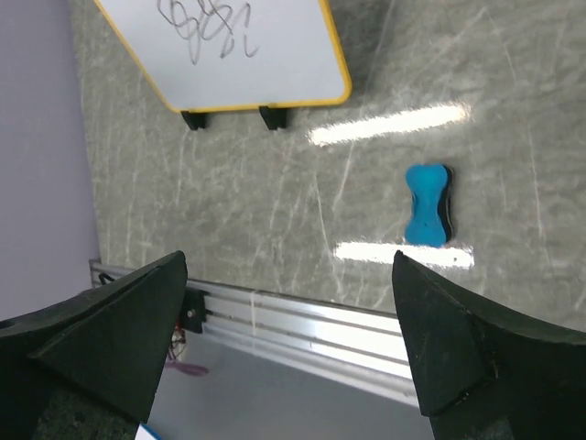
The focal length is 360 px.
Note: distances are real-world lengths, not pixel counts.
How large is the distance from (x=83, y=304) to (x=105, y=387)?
22 mm

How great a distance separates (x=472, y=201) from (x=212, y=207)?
0.347 metres

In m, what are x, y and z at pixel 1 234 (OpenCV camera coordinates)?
(-0.563, 0.030, 0.669)

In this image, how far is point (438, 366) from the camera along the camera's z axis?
10.0 centimetres

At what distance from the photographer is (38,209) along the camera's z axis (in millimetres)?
714

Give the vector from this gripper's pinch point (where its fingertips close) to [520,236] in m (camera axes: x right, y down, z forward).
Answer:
(0.184, -0.003, 0.141)

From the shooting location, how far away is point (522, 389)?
0.062 meters

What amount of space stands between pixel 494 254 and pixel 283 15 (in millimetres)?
274

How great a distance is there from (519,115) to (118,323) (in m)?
0.308

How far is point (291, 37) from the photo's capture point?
322 millimetres

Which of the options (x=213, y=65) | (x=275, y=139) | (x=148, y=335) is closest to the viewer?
(x=148, y=335)

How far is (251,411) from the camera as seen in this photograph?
0.522 metres

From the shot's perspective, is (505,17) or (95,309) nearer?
(95,309)

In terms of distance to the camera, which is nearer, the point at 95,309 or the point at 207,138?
the point at 95,309

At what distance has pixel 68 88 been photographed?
0.750 meters

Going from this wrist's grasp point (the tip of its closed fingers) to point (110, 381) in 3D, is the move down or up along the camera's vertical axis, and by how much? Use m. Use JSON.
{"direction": "down", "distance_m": 0.024}

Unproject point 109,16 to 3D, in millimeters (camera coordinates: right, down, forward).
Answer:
(-229, -241, 427)

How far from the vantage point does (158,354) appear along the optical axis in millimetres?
123

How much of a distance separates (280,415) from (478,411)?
471mm

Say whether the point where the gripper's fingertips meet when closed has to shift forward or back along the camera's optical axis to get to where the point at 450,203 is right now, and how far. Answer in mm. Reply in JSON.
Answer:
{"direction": "forward", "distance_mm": 171}

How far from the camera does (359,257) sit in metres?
0.383

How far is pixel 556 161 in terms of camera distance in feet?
0.885

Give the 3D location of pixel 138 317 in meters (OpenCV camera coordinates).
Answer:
(-0.049, 0.030, 0.107)

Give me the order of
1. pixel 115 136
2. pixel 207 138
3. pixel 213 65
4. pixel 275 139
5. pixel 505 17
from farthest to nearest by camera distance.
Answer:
pixel 115 136
pixel 207 138
pixel 275 139
pixel 213 65
pixel 505 17

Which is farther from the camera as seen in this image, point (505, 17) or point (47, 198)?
point (47, 198)

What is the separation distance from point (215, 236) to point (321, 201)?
0.197 meters

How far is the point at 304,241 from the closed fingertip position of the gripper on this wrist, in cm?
27.7
